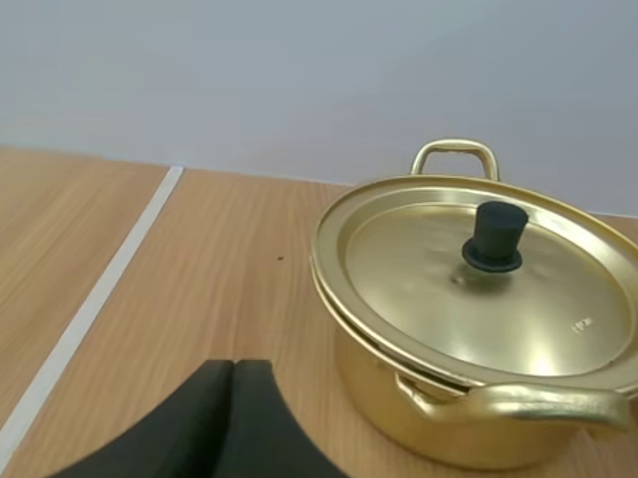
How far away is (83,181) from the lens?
0.45m

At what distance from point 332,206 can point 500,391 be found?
140 millimetres

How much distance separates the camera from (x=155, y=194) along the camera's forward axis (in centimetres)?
44.2

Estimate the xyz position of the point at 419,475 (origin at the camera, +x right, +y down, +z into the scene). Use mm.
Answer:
(46, 108, 253)

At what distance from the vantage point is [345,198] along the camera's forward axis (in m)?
0.30

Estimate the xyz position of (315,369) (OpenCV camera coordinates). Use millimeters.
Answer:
(-2, 71, 301)

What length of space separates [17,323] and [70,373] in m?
0.05

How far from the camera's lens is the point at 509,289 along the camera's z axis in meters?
0.25

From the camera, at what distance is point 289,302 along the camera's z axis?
34.6 cm

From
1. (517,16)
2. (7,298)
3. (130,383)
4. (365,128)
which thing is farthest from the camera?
(365,128)

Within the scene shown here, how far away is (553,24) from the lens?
39.2 centimetres

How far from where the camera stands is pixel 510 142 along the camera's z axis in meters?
0.45

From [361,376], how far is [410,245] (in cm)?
6.8

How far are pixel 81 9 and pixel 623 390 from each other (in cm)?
42.5

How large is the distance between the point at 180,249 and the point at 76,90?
0.594ft

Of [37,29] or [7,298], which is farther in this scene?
[37,29]

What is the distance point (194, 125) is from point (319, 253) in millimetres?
246

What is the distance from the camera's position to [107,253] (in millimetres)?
370

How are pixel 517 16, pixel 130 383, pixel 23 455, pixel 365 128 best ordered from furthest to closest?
pixel 365 128, pixel 517 16, pixel 130 383, pixel 23 455

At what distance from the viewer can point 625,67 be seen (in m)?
0.41

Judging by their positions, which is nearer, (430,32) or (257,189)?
(430,32)

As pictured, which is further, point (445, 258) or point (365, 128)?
point (365, 128)

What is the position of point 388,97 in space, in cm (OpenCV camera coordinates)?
(5.3, -11.0, 43.3)
